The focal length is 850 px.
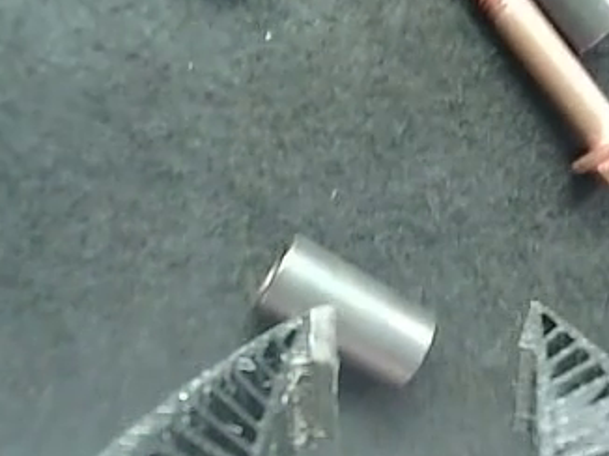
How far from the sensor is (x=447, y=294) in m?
0.181

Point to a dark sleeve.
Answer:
(346,314)

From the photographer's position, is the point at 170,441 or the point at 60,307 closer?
the point at 170,441

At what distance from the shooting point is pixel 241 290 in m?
0.176

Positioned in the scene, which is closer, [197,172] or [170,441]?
[170,441]

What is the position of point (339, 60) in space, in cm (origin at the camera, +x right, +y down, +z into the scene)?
(0.7, -3.5, 18.0)

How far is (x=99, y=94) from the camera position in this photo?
173 millimetres

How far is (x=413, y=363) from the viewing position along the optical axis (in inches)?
6.74

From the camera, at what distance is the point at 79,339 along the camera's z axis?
17.1 cm

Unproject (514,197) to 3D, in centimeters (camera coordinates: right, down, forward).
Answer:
(4.6, -0.7, 18.4)

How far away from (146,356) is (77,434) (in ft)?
0.063

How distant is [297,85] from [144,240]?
0.146 ft

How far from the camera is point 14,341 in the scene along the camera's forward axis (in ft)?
0.556

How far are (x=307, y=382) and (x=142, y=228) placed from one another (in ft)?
0.227

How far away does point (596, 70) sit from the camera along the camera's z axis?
18.8cm

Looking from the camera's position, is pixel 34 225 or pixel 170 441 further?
pixel 34 225

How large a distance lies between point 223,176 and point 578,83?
7.6cm

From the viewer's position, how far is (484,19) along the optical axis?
18.4 centimetres
